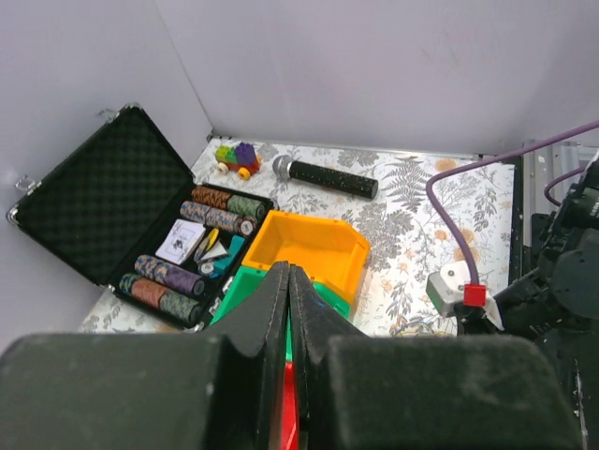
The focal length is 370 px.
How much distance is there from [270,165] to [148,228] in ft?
1.00

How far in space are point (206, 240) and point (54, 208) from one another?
10.17 inches

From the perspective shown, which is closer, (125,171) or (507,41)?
(507,41)

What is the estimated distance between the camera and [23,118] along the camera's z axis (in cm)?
56.8

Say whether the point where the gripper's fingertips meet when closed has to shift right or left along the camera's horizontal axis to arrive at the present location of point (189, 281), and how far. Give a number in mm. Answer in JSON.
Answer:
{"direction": "left", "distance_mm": 178}

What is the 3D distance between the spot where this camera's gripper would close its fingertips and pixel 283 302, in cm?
4.9

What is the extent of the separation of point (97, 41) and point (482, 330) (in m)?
0.76

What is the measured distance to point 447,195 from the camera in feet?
2.27

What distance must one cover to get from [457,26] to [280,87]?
370 mm

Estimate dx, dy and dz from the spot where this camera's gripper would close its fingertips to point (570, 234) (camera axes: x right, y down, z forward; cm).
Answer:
(26.4, -1.2, 19.2)

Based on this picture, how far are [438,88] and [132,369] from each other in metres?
0.78

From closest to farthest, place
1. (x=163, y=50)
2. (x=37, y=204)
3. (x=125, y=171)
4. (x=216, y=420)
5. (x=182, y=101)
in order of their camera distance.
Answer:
(x=216, y=420) → (x=37, y=204) → (x=125, y=171) → (x=163, y=50) → (x=182, y=101)

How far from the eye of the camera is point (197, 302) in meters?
0.62

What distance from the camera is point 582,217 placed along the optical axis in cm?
35.3

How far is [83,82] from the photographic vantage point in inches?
25.48

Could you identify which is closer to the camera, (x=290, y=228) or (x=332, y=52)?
(x=290, y=228)

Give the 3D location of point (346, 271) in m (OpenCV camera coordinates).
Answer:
(0.087, 0.068, 0.585)

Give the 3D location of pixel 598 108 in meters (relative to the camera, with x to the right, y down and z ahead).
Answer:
(0.537, -0.210, 0.635)

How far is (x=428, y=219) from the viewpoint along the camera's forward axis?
66.8 centimetres

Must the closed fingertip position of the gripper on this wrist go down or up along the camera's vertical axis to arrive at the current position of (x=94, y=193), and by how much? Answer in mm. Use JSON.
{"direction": "up", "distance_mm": 80}

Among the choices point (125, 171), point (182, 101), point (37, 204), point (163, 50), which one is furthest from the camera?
point (182, 101)

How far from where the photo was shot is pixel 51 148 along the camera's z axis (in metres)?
0.61

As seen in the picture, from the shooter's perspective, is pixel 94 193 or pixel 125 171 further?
pixel 125 171

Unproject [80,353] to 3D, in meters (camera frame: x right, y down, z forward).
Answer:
(-0.019, 0.011, 0.033)

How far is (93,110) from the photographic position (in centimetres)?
67.1

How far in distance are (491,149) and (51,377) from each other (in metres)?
0.87

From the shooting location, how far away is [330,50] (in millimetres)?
714
